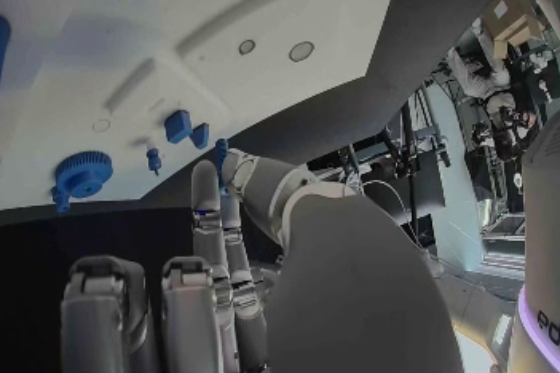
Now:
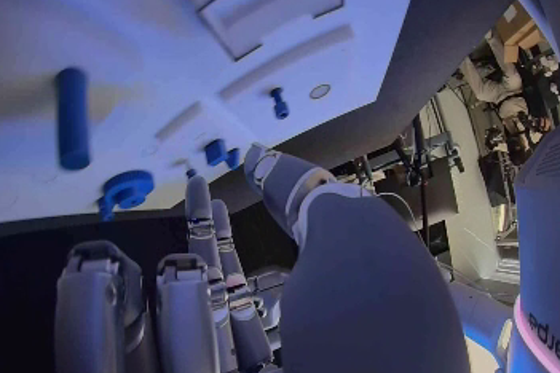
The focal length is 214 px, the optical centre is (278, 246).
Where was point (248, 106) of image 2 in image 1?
[213, 65]
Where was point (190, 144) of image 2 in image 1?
[146, 115]
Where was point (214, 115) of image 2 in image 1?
[172, 77]
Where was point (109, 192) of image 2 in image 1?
[60, 178]
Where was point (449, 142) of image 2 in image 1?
[436, 135]
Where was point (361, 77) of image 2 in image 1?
[350, 40]
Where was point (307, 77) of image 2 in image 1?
[285, 29]
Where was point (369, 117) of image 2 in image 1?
[357, 95]
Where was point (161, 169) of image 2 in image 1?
[119, 150]
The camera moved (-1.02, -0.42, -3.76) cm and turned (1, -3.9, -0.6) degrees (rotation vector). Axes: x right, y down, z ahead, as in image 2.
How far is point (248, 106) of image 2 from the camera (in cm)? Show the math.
In image 1: (213, 65)
Lens distortion: too large to triangulate
Depth ≈ 17.4 cm
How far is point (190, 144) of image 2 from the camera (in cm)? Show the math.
In image 1: (146, 115)
Lens distortion: too large to triangulate
Depth ≈ 19.8 cm
